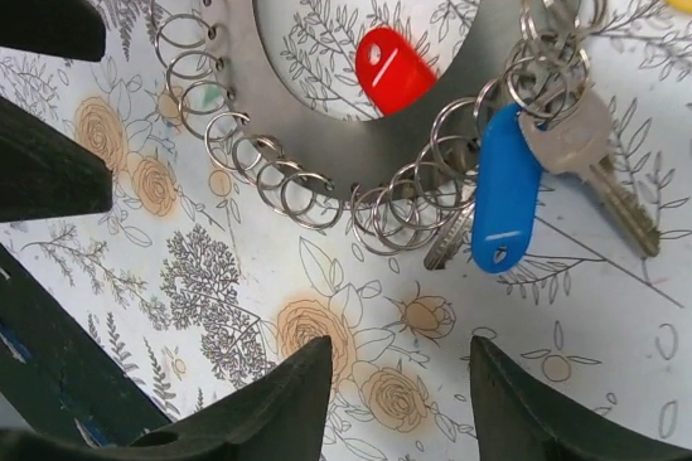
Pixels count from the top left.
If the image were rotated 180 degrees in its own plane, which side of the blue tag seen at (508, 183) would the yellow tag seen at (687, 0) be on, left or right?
left
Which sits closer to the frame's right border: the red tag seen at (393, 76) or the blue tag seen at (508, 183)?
the blue tag
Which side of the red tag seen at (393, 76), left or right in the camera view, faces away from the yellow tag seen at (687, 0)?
left
